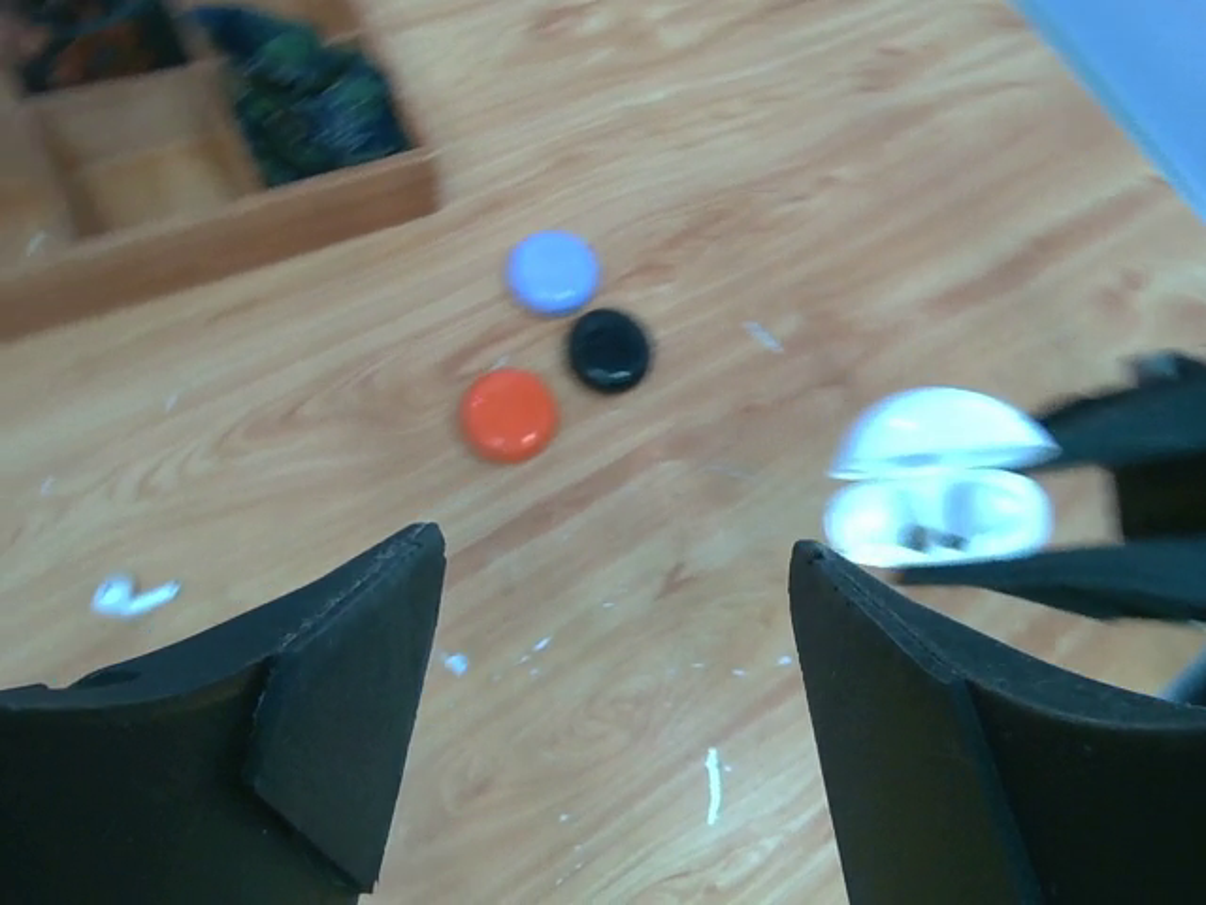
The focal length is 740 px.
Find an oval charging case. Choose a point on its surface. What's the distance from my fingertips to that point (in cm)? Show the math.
Where the fingertips would meet: pixel (610, 551), depth ≈ 14.9 cm
Oval charging case: pixel (931, 498), depth ≈ 17.1 cm
Ahead = object depth − fingertip depth = 17.1 − 14.9 = 2.2 cm
Right of the fingertips ≈ 7.5 cm
Down from the fingertips ≈ -0.9 cm
Straight-line distance = √(ahead² + right² + down²) = √(2.2² + 7.5² + (-0.9)²) = 7.9 cm
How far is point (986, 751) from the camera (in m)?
0.069
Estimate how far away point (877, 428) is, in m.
0.167
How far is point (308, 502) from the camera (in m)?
0.359
